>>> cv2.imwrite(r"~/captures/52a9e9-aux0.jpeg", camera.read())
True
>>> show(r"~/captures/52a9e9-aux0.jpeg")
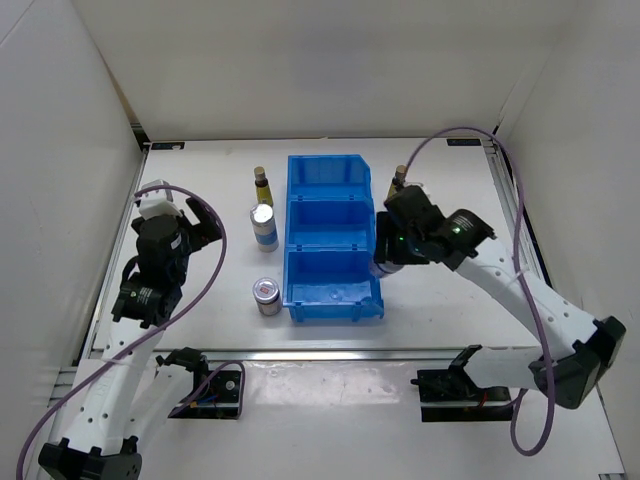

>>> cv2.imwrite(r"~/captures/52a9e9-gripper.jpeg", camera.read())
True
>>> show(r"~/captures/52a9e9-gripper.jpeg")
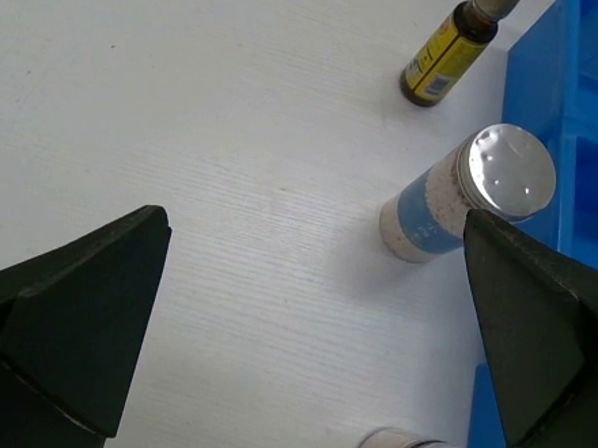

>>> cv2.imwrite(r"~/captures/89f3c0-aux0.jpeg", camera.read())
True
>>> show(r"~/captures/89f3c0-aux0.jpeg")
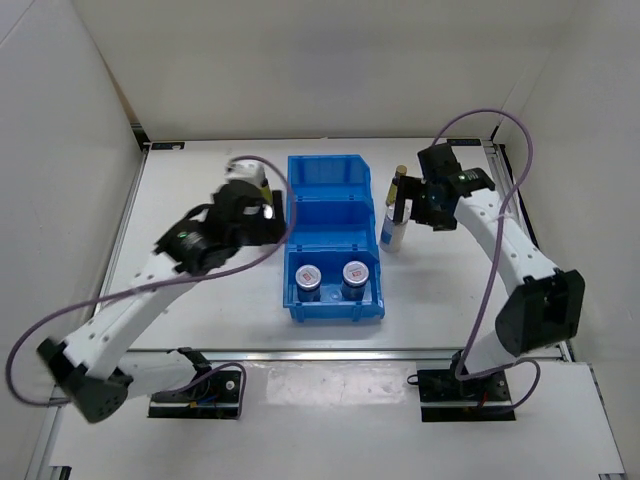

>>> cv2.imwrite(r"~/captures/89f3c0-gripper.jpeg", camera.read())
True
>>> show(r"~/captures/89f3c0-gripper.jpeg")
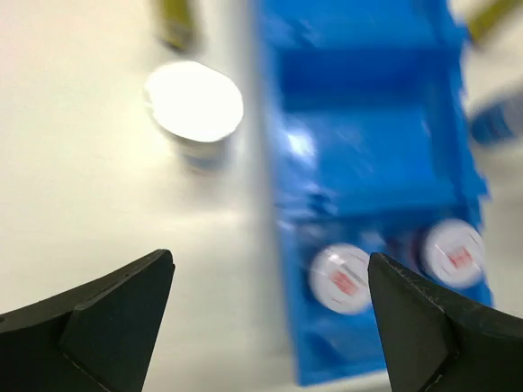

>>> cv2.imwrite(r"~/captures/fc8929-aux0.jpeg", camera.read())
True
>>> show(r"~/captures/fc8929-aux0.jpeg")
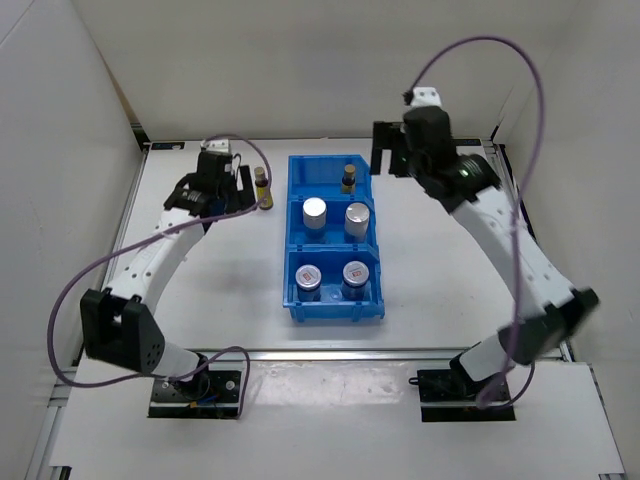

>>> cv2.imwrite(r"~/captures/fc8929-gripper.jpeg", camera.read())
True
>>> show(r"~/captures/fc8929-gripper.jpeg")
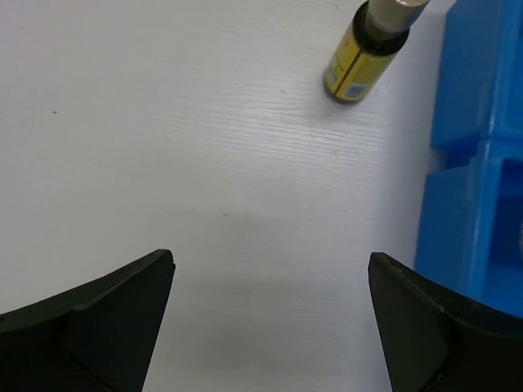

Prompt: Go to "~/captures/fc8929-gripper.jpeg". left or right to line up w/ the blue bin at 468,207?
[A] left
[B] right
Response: B

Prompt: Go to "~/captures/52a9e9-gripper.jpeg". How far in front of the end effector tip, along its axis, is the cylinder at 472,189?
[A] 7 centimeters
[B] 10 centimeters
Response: B

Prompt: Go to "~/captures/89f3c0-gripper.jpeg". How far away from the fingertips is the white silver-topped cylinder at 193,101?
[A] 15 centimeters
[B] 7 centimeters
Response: A

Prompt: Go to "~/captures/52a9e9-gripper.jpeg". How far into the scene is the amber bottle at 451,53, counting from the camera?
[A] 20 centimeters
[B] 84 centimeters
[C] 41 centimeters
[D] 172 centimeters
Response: C

